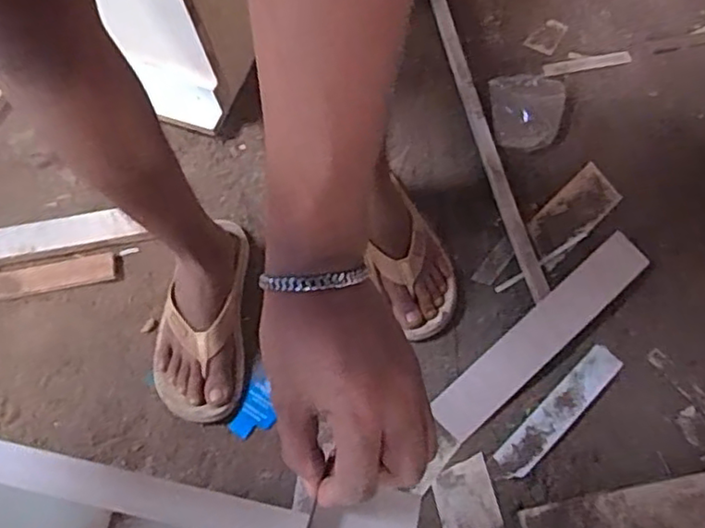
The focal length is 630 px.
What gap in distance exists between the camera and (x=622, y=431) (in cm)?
77.8

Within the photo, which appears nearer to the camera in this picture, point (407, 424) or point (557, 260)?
point (407, 424)

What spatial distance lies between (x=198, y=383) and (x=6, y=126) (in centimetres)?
58.5

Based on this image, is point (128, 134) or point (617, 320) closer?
point (128, 134)

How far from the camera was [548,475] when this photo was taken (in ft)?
2.506

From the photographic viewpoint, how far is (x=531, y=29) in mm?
1119

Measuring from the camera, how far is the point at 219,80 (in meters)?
0.942

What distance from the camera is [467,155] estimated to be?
3.233 feet

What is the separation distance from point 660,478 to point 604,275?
0.872 feet

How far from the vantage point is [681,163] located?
39.01 inches

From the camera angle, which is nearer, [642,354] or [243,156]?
[642,354]

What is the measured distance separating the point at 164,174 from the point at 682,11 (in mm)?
919

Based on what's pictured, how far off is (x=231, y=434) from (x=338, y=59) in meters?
0.613

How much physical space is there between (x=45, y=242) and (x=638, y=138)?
933 mm

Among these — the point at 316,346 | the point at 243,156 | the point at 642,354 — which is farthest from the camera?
the point at 243,156

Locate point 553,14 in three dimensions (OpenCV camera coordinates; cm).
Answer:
(35.7, -44.2, 111.1)

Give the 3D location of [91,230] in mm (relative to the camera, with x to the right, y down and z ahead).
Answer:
(-385, -50, 940)

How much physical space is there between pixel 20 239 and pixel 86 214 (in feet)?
0.322

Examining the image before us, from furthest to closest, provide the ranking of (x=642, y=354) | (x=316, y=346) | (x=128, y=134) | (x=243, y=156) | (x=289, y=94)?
(x=243, y=156) > (x=642, y=354) > (x=128, y=134) > (x=316, y=346) > (x=289, y=94)

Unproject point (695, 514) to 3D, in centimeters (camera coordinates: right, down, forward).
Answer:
(39.3, 28.8, 71.7)

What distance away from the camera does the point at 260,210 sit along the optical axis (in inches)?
37.37

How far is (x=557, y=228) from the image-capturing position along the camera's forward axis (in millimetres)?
906

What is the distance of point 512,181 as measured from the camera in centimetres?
94.8
